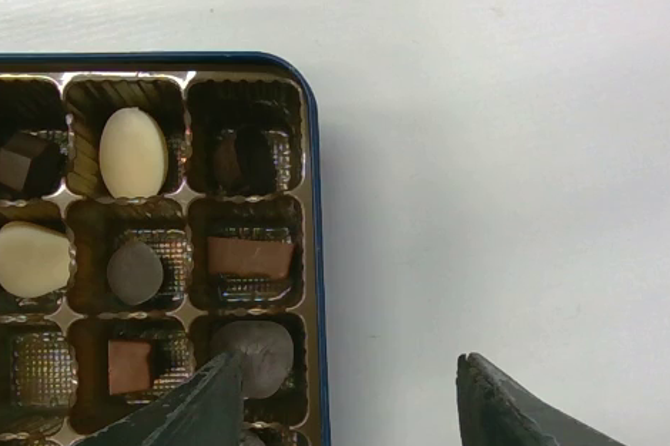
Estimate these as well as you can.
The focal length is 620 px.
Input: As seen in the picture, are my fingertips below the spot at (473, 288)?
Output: Yes
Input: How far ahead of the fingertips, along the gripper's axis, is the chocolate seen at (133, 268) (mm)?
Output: ~83 millimetres
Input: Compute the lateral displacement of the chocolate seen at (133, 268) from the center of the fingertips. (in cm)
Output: Left by 9 centimetres
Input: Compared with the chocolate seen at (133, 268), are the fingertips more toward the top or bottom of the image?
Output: Bottom
